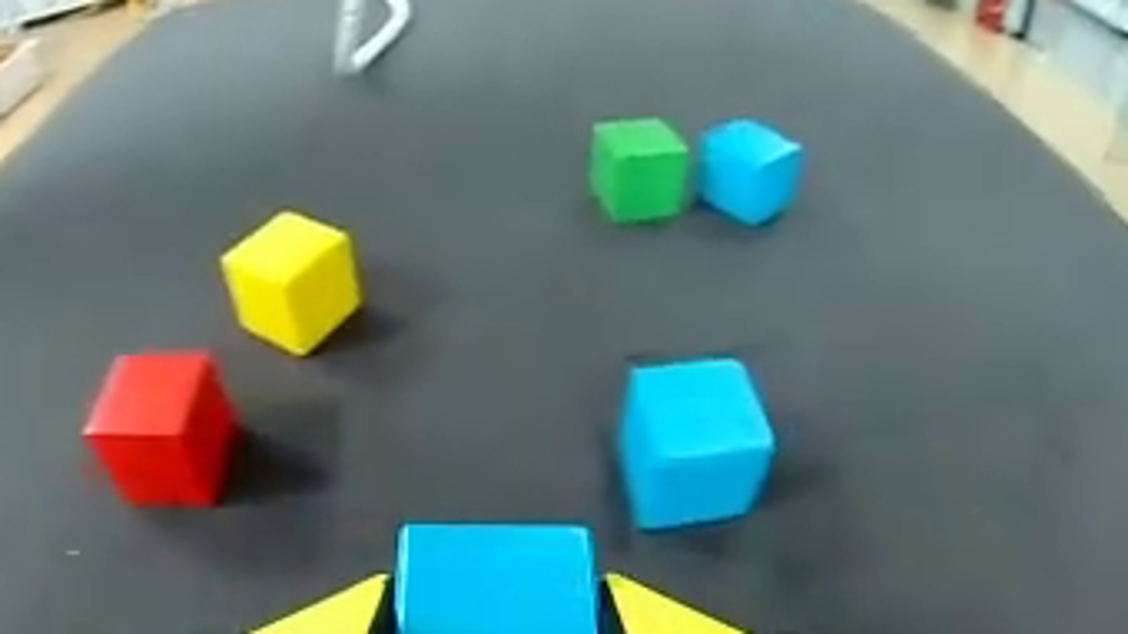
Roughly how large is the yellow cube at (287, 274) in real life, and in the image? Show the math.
True size ≈ 4.0 cm
Endpoints: (249, 236), (336, 323)
Size in pixels = √((336 − 249)² + (323 − 236)²) = 123 px
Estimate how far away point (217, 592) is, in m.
0.15
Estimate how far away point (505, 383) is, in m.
0.21
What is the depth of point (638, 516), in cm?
17.2
